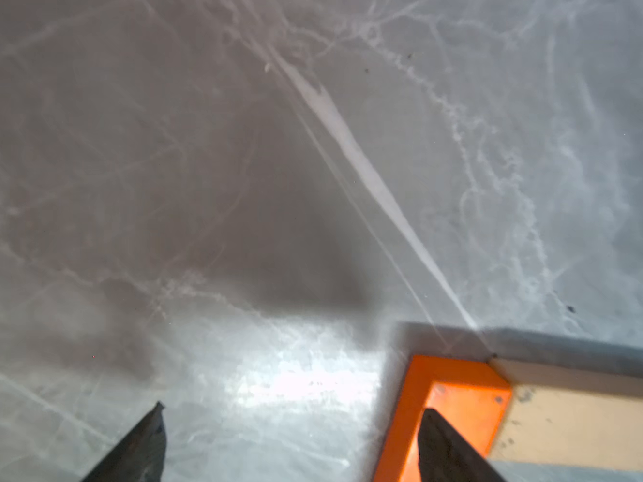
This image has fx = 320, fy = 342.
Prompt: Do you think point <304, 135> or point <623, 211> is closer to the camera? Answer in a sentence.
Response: Weighing point <304, 135> against point <623, 211> for camera distance, the nearer is point <304, 135>.

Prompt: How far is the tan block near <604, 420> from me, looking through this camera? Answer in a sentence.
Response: Seen from the camera, the tan block near <604, 420> lies at a depth of 12.0 centimeters.

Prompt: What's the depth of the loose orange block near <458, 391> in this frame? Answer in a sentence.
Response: In camera coordinates, the loose orange block near <458, 391> has a depth of 10.5 centimeters.

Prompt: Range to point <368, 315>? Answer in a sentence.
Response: Seen from the camera, point <368, 315> lies at a depth of 10.9 centimeters.

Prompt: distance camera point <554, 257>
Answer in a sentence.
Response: In this image, the depth of point <554, 257> is roughly 11.7 centimeters.

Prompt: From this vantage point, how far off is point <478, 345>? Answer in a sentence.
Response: The estimated depth of point <478, 345> from the camera is 12.0 centimeters.

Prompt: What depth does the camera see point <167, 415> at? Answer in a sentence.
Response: The camera depth at point <167, 415> is 10.4 centimeters.

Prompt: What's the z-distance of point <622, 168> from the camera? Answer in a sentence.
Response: From the look of it, point <622, 168> is 11.3 centimeters from the camera.

